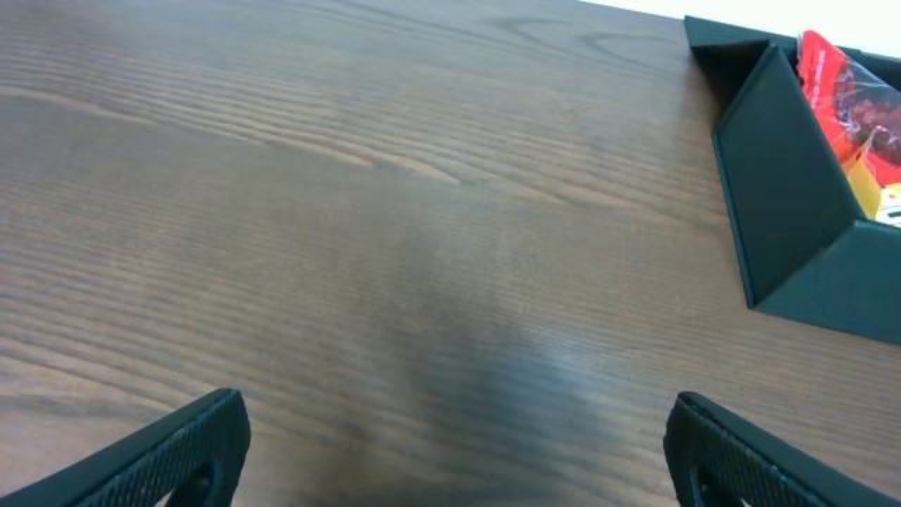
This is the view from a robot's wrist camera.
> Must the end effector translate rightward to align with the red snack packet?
Yes
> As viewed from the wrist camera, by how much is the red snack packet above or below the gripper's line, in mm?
up 29
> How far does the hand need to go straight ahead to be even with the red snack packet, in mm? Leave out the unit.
251
